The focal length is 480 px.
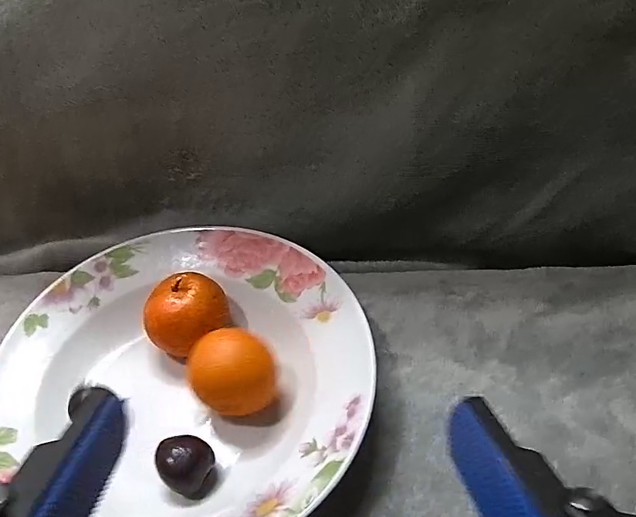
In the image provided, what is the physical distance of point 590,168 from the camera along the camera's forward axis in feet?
0.68

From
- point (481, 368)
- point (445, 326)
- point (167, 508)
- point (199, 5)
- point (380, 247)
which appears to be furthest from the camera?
point (380, 247)

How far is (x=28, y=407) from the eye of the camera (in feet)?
0.60

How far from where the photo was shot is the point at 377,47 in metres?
0.19

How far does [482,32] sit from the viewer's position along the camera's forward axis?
0.18 metres

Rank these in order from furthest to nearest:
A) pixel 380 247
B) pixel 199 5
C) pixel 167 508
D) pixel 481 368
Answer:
pixel 380 247
pixel 481 368
pixel 199 5
pixel 167 508

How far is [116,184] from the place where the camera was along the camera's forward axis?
25.2 cm

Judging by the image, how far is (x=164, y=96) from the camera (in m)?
0.21

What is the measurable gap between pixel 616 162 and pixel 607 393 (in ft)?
0.37

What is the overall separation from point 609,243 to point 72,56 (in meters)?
0.30

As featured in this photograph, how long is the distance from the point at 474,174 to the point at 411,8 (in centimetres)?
8.5

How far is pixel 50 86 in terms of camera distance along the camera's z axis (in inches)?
7.95

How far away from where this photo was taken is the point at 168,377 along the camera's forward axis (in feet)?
0.69

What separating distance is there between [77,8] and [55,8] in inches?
0.49

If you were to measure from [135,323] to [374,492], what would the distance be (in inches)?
5.68

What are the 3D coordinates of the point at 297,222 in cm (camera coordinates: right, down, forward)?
(-1.1, -1.9, 25.4)

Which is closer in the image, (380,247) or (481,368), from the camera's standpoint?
(481,368)

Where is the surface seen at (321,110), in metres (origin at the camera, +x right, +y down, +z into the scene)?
(0.002, -0.068, 0.211)

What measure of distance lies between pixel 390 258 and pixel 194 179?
0.12 m

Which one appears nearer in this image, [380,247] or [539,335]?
[539,335]

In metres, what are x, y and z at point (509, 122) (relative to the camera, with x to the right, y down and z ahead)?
(0.089, -0.063, 0.201)

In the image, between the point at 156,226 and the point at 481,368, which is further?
the point at 156,226

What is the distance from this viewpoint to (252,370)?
0.18 m
